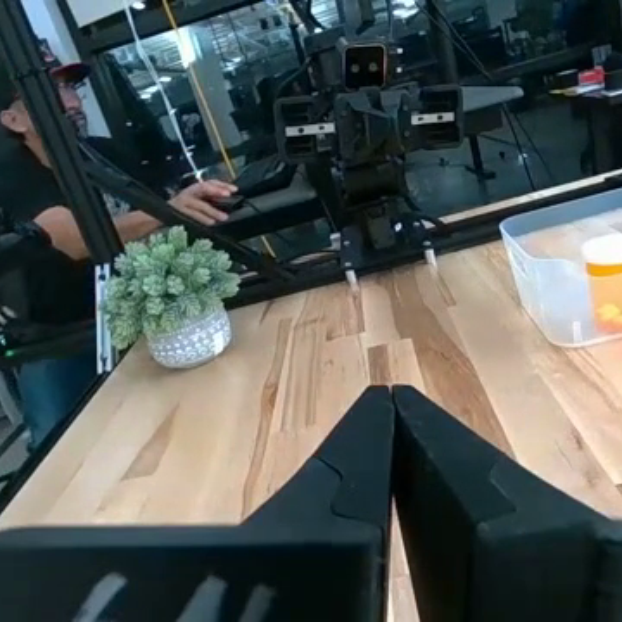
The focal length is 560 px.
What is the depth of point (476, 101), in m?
1.10
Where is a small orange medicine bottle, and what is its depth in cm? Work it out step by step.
Location: (614, 253)
Endpoints: (614, 234), (614, 332)
Size in pixels = 332 - 234 = 98 px
Real size ≈ 7.7 cm
Depth = focal length × real size / size in pixels = 560 × 7.7 / 98 = 44.0 cm
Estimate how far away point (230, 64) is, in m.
3.38
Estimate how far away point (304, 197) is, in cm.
107.2
